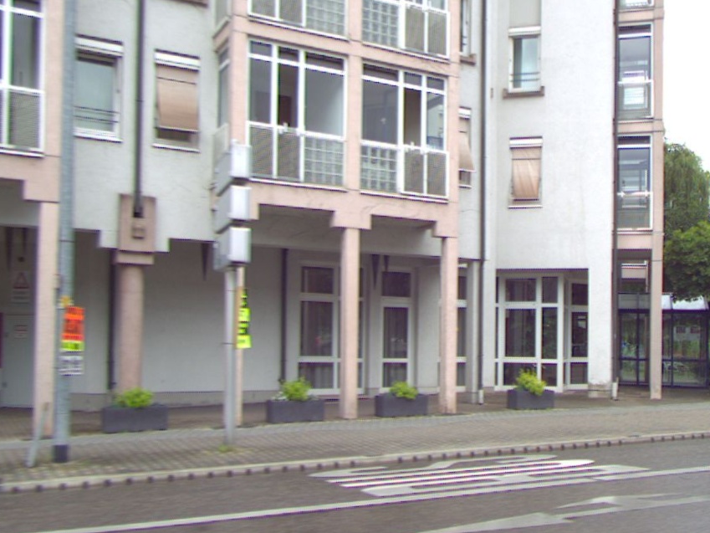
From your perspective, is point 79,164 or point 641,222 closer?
point 79,164

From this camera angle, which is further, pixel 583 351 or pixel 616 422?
pixel 583 351

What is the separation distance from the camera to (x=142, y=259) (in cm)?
1511

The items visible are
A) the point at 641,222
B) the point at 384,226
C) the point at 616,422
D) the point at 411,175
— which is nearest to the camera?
the point at 616,422

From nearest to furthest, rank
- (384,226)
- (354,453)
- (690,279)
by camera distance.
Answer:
(354,453) < (384,226) < (690,279)

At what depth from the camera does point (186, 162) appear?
1570 cm

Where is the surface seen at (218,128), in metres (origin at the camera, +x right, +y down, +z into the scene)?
(-2.41, -2.35, 15.20)

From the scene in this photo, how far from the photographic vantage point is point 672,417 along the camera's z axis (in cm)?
1535

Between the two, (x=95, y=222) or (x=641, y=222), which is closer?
(x=95, y=222)

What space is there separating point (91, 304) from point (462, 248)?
7863 mm

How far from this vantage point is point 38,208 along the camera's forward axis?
13.4 m

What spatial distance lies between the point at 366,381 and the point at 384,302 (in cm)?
205

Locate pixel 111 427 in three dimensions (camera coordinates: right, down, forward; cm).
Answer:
(-387, 249, 1341)

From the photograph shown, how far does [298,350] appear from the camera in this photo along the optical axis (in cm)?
1927

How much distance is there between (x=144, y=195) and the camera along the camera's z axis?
1510 centimetres

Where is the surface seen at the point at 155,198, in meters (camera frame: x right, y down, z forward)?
(-3.60, -1.16, 15.42)

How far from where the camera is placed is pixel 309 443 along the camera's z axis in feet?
40.5

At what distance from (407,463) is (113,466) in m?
3.81

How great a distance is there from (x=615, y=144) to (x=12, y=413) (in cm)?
1517

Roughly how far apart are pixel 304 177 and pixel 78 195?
394 centimetres

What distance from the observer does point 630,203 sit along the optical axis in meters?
20.6

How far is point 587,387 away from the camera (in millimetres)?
19803

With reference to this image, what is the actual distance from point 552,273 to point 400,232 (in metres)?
5.44
